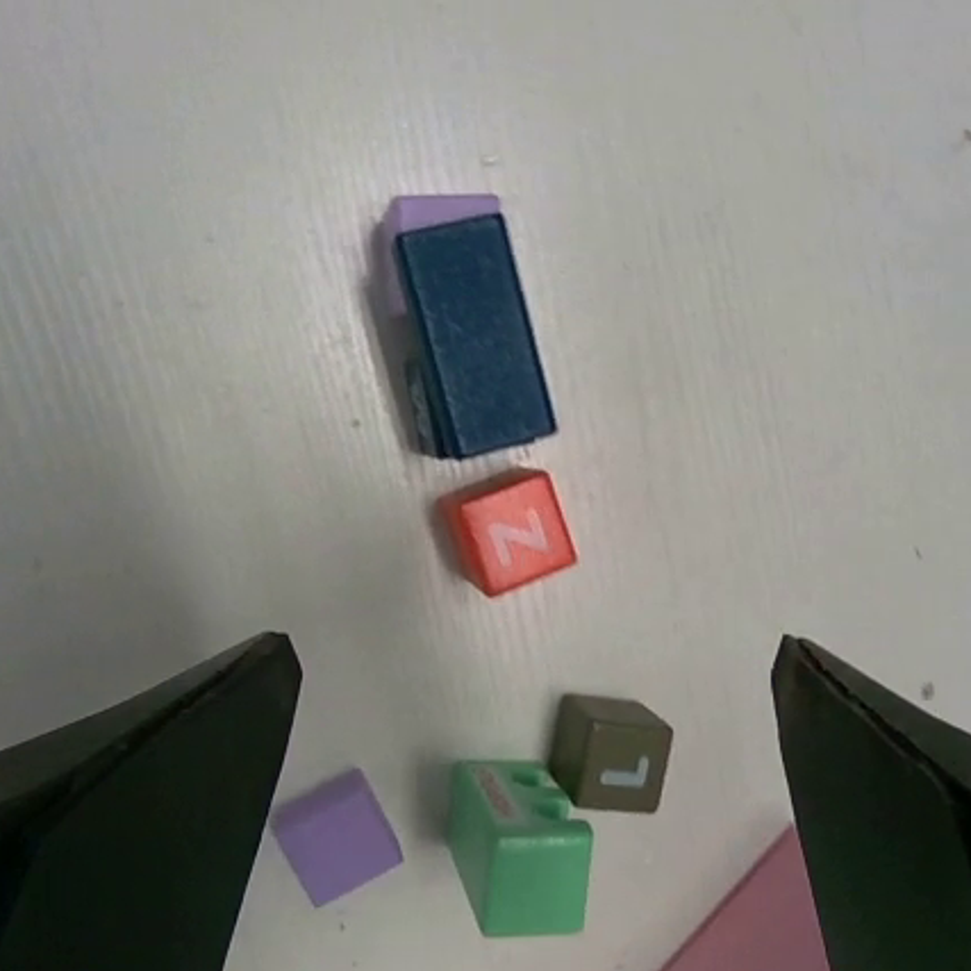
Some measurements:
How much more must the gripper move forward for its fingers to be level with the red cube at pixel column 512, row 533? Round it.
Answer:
9 cm.
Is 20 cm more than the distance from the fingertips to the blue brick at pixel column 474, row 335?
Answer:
Yep.
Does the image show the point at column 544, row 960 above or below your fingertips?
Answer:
Below.
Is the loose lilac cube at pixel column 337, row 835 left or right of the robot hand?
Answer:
Left.
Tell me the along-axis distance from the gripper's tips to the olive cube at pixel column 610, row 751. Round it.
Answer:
5 cm.
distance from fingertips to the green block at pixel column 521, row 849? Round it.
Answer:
11 cm.
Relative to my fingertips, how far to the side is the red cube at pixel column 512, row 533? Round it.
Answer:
1 cm left.
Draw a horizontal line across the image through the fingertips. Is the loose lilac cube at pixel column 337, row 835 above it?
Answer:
Nope.
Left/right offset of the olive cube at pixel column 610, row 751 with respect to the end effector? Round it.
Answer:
2 cm right.
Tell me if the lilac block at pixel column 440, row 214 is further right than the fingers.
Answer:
Nope.
